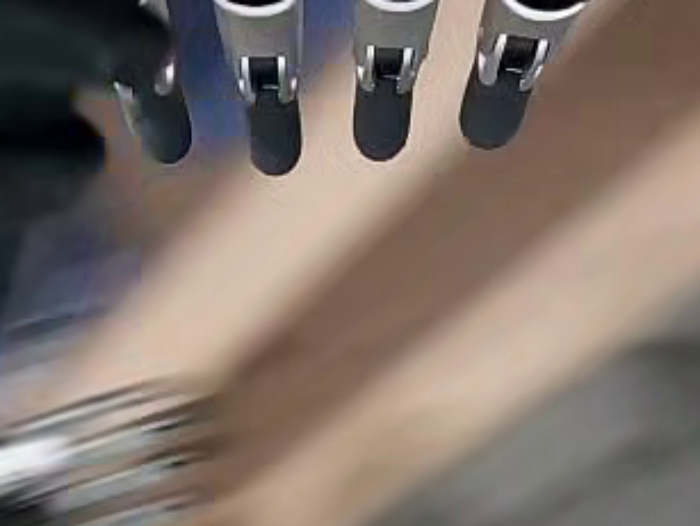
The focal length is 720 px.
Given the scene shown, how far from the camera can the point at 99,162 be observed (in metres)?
0.072

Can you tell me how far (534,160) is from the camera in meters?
0.524

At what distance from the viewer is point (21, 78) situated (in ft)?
0.190

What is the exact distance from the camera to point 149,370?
564 mm

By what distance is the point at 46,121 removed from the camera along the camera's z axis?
63mm

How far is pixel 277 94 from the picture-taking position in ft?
0.505
